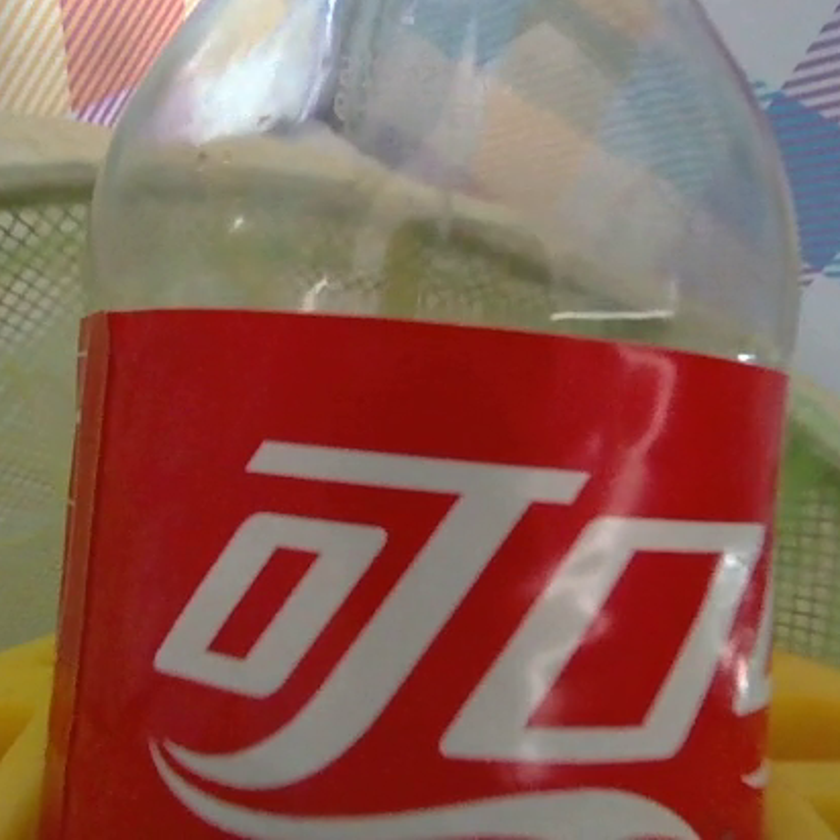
In the wrist camera, up or down from the end effector centerline, how far is the bottle? Use a full sentence.
Answer:
In the end effector frame, the vertical misalignment between the approach axis and the bottle is 0.037 m up.
teleop check: sideways distance from claw to the bottle? Use a full sentence.
Answer:
The lateral offset of the bottle from the gripper fingertips is 0.006 m to the left.
